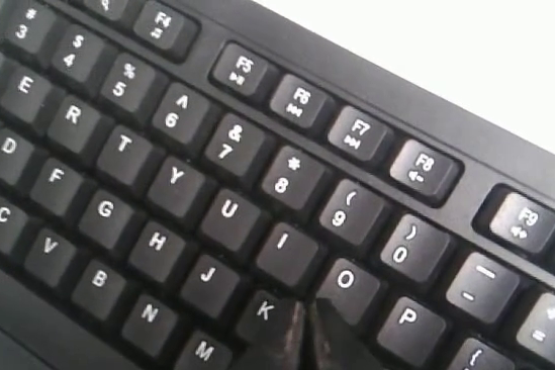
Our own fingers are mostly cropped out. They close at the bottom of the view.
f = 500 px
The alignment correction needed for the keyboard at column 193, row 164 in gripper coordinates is 3.2 centimeters left and 3.9 centimeters up.
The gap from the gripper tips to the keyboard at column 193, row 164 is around 6.6 centimeters.
